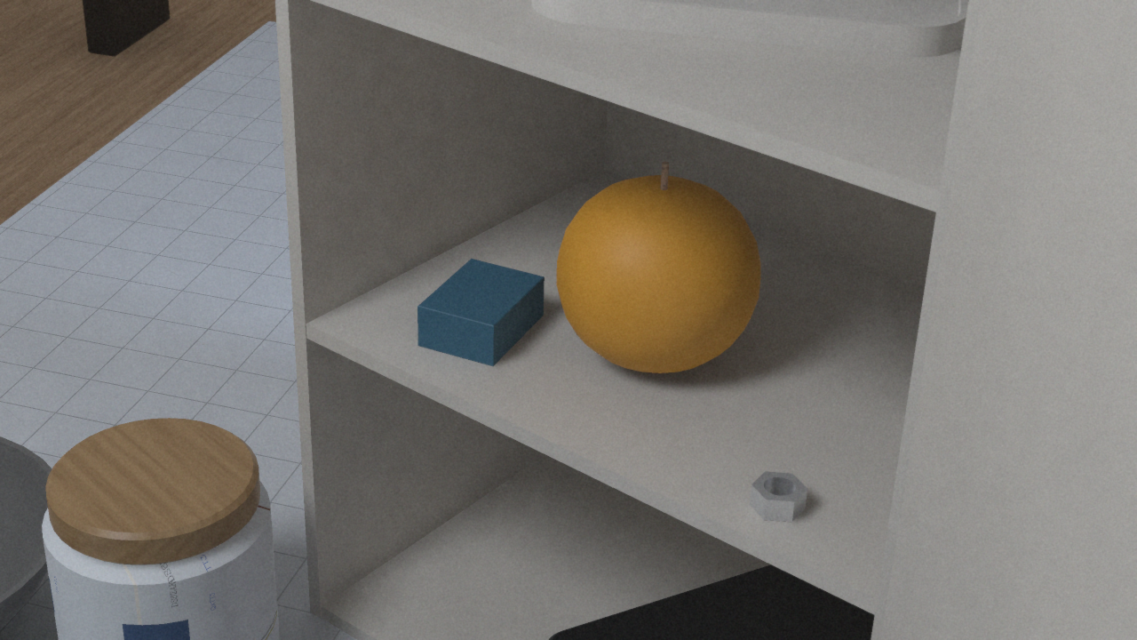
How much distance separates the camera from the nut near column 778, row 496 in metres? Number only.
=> 0.565
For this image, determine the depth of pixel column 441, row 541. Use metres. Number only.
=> 0.780
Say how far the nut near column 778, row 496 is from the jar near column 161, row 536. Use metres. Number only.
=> 0.232
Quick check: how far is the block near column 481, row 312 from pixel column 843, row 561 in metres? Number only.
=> 0.172
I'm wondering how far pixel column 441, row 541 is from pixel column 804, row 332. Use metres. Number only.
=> 0.206
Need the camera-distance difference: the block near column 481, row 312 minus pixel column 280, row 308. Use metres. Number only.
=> -0.326
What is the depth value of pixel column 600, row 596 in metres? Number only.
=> 0.750
